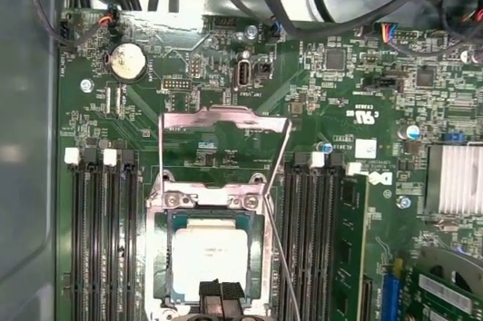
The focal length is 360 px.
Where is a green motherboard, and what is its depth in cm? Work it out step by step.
Pixel: (362, 109)
Endpoints: (57, 183), (427, 183)
Span in pixels = 427 - 57 = 370 px
Actual span ≈ 22.7 cm
Depth = focal length * actual span / span in pixels = 360 * 22.7 / 370 = 22.1 cm
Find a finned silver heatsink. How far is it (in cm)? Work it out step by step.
Pixel: (459, 169)
Endpoints: (458, 145), (458, 213)
Span in pixels = 213 - 145 = 68 px
Actual span ≈ 4.2 cm
Depth = focal length * actual span / span in pixels = 360 * 4.2 / 68 = 22.2 cm
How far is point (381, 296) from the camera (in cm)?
22.8
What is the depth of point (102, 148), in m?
0.209
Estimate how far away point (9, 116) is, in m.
0.153
